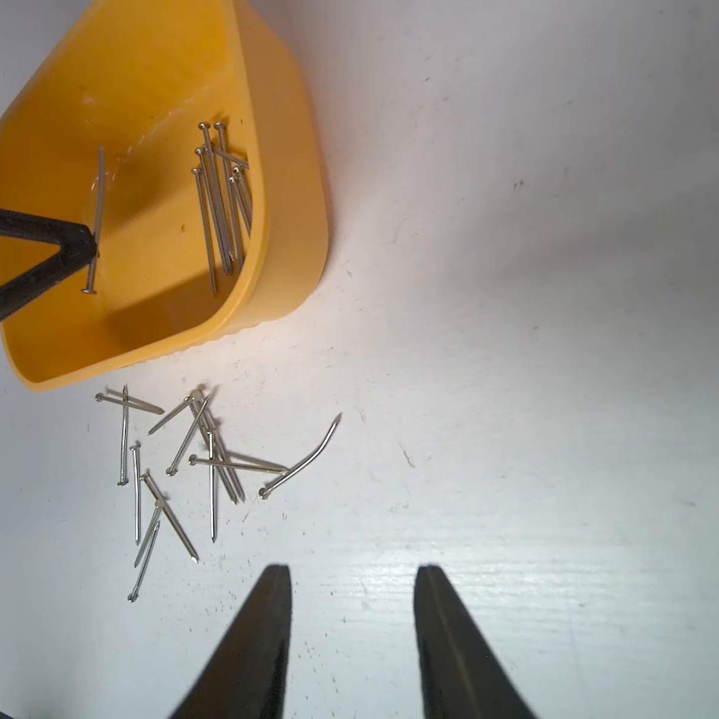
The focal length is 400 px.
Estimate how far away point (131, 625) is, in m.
0.327
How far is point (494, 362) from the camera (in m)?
0.173
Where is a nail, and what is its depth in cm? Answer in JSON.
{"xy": [198, 153], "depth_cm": 25.0}
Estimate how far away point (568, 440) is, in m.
0.161
